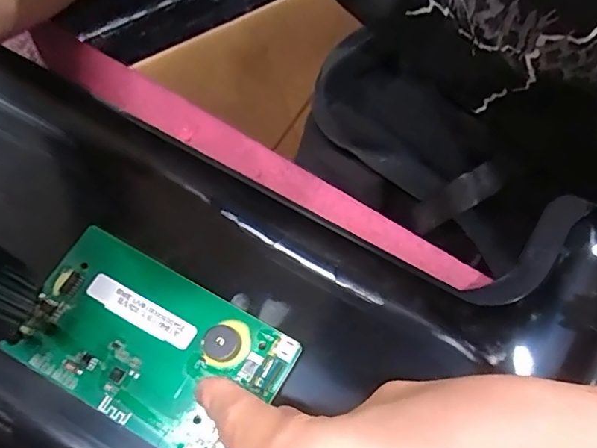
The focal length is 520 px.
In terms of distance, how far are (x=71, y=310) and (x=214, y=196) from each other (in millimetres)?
75

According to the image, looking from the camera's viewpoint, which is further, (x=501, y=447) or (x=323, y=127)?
(x=323, y=127)

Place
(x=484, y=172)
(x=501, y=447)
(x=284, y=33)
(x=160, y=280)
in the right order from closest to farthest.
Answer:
(x=501, y=447) → (x=160, y=280) → (x=484, y=172) → (x=284, y=33)

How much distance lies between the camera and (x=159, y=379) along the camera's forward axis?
0.700ft

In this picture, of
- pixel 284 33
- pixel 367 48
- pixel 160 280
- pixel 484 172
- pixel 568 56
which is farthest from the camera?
pixel 284 33

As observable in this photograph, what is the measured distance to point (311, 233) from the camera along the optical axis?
0.761 feet

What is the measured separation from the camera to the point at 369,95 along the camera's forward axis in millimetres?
444

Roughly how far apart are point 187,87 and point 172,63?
0.032 m

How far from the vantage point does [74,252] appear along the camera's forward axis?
0.239m

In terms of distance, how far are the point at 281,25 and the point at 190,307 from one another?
47.2 cm

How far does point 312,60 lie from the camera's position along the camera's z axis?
2.143 feet

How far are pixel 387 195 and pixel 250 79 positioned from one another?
0.982ft

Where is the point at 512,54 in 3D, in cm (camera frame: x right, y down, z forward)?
(12.0, -9.5, 28.8)

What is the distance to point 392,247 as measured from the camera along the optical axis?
0.231 m

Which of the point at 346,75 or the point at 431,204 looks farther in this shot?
the point at 346,75

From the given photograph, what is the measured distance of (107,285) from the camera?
231mm

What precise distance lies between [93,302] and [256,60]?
0.463 m

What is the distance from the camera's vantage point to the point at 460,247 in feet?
1.303

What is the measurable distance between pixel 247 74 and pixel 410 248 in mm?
466

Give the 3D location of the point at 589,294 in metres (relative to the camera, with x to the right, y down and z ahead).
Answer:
(0.119, 0.028, 0.196)

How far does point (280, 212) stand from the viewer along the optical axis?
0.236 meters

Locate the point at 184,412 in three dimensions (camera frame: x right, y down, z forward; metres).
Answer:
(-0.043, 0.073, 0.206)

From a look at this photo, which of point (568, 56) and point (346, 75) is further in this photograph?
point (346, 75)
